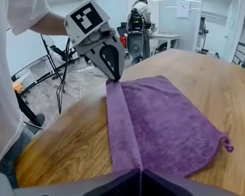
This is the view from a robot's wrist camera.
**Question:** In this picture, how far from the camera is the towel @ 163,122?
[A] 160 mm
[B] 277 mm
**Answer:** A

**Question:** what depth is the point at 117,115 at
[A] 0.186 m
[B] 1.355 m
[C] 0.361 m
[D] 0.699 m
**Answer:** A

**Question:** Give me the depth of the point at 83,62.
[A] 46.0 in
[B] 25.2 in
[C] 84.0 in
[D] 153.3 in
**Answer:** D

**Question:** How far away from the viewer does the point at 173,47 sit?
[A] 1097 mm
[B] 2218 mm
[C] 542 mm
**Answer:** B

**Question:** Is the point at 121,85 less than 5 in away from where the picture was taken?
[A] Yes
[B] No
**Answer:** B

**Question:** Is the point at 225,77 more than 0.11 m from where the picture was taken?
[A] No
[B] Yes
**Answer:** B

